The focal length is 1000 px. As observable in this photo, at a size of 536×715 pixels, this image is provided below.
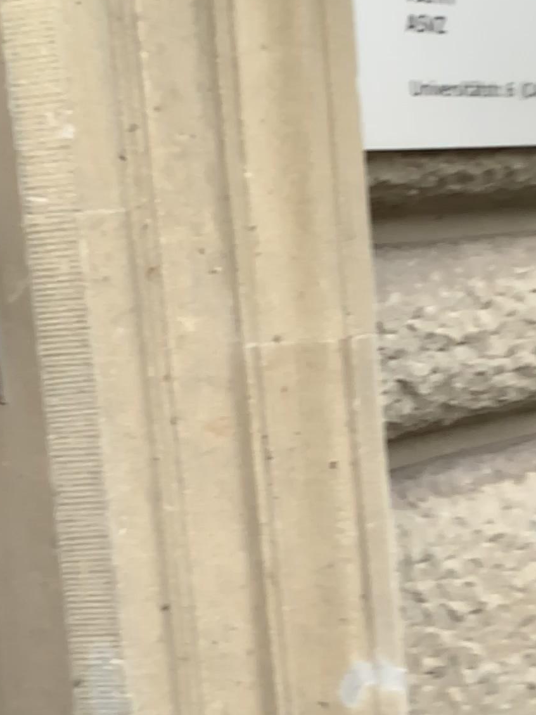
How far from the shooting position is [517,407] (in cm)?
119

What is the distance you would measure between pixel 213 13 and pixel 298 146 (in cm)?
13

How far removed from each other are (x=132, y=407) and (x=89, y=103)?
239 mm

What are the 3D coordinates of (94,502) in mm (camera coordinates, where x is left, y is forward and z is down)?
(136, 789, 114)

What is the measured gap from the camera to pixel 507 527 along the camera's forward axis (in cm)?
109

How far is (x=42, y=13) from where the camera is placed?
753mm

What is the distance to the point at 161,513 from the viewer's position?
81 cm

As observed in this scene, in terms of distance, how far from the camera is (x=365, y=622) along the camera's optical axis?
87 cm

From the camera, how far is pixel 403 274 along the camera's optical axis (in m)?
1.02

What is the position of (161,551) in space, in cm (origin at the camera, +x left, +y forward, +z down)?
(9, 82, 16)

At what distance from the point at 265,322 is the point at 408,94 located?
11.6 inches

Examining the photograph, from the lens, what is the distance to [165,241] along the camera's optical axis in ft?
2.61

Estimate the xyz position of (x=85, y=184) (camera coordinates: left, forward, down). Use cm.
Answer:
(14, 77, -13)

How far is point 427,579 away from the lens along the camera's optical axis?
3.38ft

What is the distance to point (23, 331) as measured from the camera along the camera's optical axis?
786 millimetres

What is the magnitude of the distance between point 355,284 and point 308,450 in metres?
0.15
